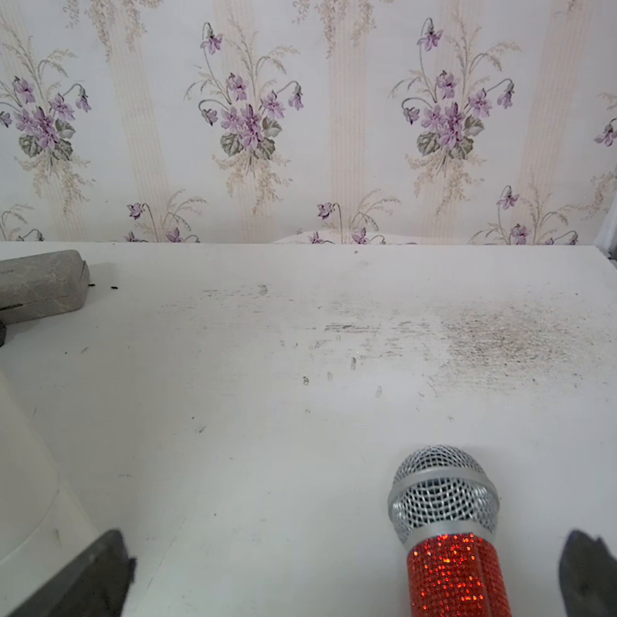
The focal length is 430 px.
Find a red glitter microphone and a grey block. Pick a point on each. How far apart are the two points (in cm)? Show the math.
Red glitter microphone: at (444, 496), depth ≈ 18.7 cm
Grey block: at (39, 285), depth ≈ 37.4 cm
Difference in the image plane ≈ 32.5 cm
Depth difference = 37.4 - 18.7 = 18.7 cm
Total distance = √(difference in the image plane² + depth difference²) = √(32.5² + 18.7²) = 37.5 cm
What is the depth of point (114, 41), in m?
0.46
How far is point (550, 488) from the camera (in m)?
0.24
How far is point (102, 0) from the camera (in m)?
0.44
